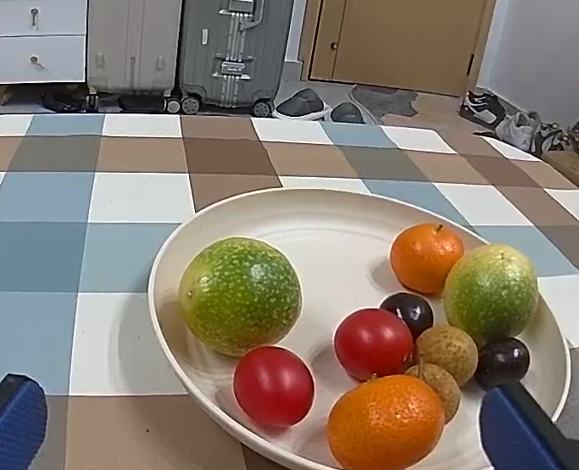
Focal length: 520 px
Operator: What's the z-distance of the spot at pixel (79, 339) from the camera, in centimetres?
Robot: Approximately 24.6 centimetres.
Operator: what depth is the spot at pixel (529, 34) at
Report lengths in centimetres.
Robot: About 232.3 centimetres from the camera.
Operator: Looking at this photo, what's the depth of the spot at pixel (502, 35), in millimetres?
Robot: It's 2533 millimetres away.
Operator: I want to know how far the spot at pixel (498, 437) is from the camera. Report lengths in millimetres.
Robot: About 100 millimetres.
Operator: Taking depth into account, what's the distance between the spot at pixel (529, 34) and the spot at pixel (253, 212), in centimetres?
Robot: The distance is about 255.7 centimetres.
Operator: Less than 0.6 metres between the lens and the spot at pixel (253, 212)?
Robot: yes
